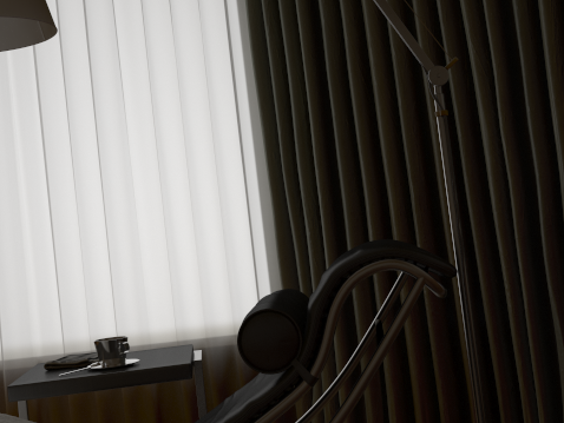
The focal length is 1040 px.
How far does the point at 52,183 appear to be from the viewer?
156 inches

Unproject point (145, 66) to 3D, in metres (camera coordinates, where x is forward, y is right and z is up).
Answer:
(3.96, -0.52, 0.56)

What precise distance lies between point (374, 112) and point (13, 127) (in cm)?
145

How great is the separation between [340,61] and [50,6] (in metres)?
1.24

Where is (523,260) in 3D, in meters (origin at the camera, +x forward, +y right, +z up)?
(3.00, 0.69, -0.14)

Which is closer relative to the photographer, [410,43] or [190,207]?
[410,43]

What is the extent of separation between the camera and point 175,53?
392 cm

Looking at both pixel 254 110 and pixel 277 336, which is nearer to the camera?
pixel 277 336

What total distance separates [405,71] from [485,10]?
14.6 inches

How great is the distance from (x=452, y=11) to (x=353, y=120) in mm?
534

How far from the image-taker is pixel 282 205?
149 inches

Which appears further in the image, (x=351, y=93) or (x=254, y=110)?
(x=254, y=110)

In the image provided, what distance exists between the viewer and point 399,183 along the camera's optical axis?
3353 mm

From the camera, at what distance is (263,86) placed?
3.79 meters

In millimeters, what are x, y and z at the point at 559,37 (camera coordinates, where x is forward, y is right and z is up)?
(2848, 764, 481)

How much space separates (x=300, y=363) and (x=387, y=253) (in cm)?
28

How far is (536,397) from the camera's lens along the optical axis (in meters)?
3.08

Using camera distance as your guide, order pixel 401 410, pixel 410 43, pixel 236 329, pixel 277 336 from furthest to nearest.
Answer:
1. pixel 236 329
2. pixel 401 410
3. pixel 410 43
4. pixel 277 336

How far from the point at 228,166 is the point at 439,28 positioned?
3.46 feet

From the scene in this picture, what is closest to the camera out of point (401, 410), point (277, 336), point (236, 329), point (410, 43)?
point (277, 336)

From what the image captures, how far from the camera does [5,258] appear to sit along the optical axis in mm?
3972

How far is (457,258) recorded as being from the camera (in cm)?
257

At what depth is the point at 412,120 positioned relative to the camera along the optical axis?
3.30 metres
